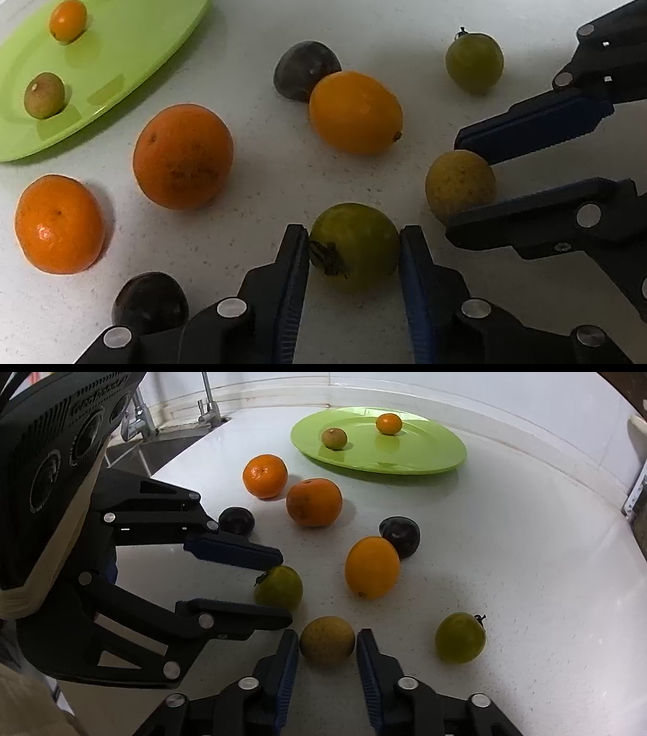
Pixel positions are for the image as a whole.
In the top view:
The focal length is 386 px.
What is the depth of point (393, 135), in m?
0.144
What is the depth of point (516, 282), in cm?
11.7
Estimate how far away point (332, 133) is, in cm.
14.0
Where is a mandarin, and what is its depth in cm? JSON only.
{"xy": [60, 225], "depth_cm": 10.7}
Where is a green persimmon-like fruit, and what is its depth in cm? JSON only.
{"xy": [355, 246], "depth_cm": 10.5}
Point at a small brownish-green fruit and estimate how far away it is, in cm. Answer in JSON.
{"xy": [44, 95], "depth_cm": 16.2}
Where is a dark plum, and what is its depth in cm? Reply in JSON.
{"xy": [150, 301], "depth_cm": 10.0}
